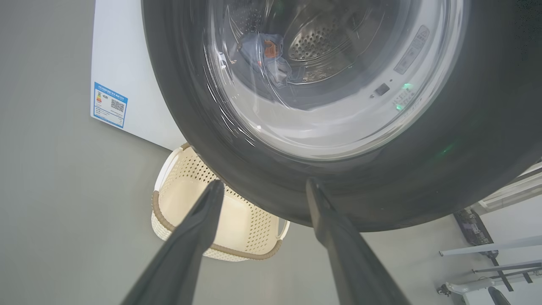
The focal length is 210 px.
Estimate, in the real 3D scene, the distance from the spot at (151,82) to the spot at (89,190).
246 millimeters.

Estimate, in the real 3D scene, the distance from the spot at (178,167) to the spot at (275,58).
327 millimeters.

Estimate, in the real 3D scene, the distance from the spot at (395,234) to the spot at (46,258).
1135 millimeters.

